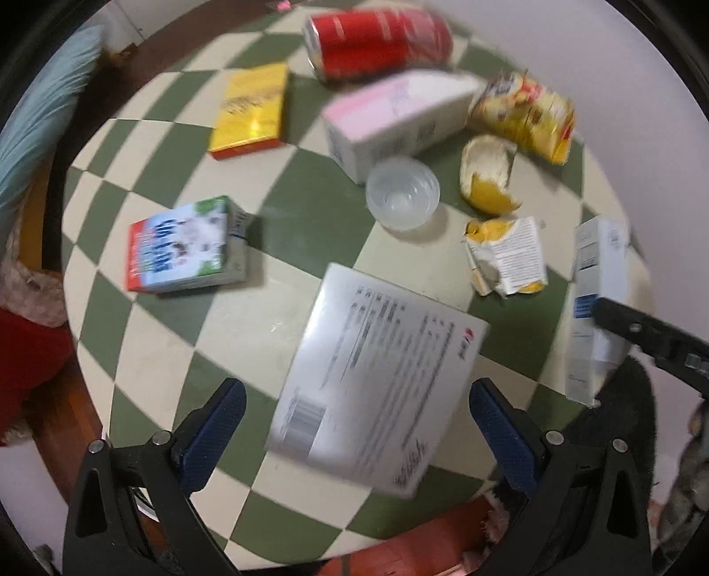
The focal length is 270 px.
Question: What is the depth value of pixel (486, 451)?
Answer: roughly 15.4 cm

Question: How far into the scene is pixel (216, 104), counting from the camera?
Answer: roughly 17.7 cm

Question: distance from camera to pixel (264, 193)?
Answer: roughly 16.9 cm

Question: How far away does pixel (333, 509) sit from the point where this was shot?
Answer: roughly 15.5 cm

